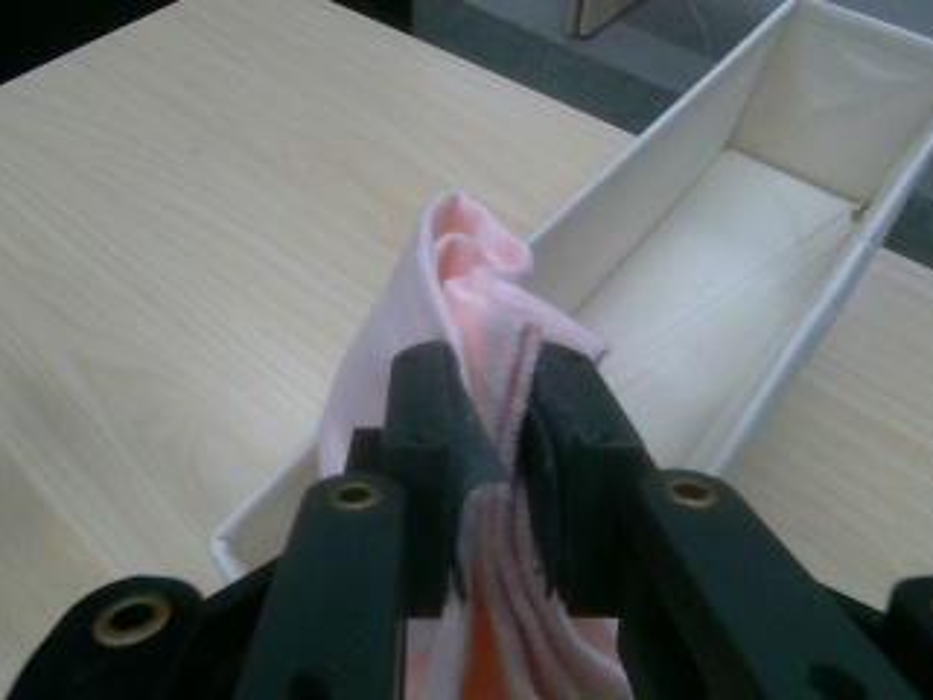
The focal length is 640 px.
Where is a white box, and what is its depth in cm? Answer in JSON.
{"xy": [704, 255], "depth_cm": 34.6}
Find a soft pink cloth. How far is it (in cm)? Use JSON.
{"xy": [502, 648], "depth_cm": 8.9}
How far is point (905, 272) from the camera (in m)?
0.34
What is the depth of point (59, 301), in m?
0.36
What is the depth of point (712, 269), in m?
0.34
